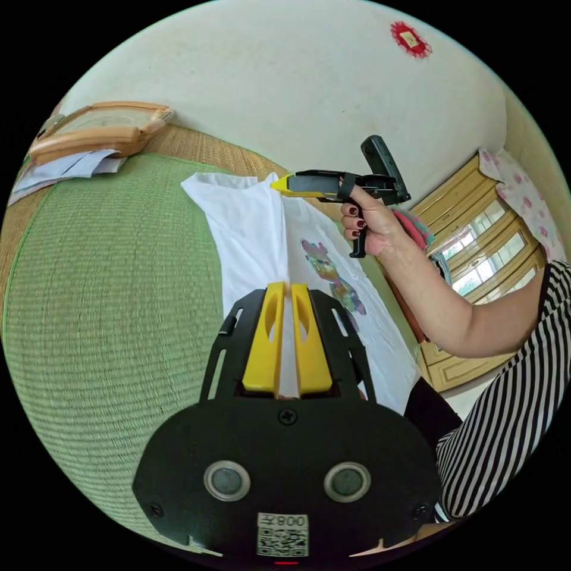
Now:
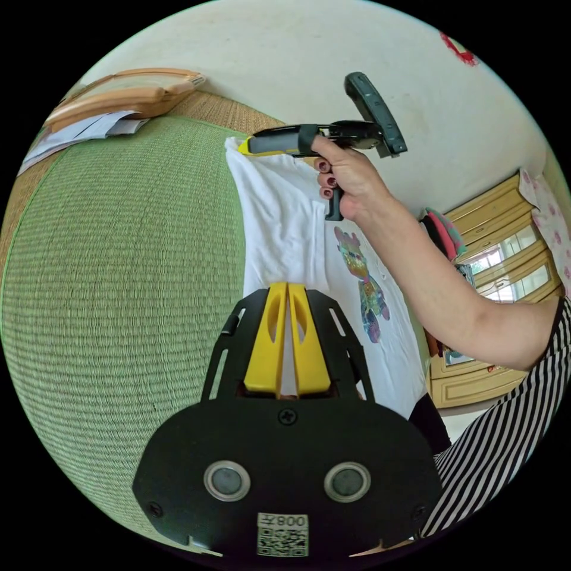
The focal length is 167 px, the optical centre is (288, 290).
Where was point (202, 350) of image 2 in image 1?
[198, 354]
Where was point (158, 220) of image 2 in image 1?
[149, 251]
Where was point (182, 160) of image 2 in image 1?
[161, 196]
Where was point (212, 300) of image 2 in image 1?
[201, 311]
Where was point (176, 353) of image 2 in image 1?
[176, 359]
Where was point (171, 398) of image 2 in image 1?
[176, 399]
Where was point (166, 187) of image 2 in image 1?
[150, 222]
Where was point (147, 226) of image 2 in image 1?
[140, 257]
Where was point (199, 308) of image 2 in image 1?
[191, 320]
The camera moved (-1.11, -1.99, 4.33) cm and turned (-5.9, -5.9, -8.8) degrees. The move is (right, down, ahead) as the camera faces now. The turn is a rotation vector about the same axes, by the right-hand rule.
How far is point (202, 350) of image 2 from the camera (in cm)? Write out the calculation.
In image 1: (198, 354)
Lens distortion: too large to triangulate
Depth by eye ≈ 16.1 cm
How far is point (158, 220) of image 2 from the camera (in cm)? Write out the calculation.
In image 1: (149, 251)
Lens distortion: too large to triangulate
Depth by eye ≈ 16.5 cm
